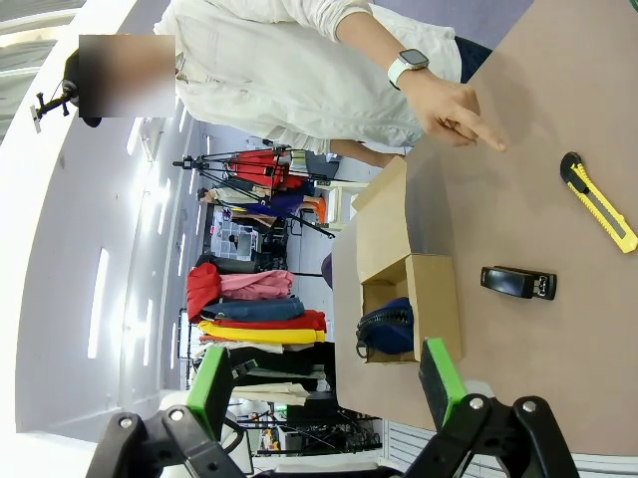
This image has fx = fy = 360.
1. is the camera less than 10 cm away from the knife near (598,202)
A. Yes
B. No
B.
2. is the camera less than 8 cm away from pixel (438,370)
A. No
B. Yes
A.
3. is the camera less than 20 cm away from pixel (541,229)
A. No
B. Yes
A.
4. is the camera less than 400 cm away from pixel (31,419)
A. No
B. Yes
B.
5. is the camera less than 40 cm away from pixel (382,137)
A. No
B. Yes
A.
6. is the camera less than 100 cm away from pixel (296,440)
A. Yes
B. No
B.
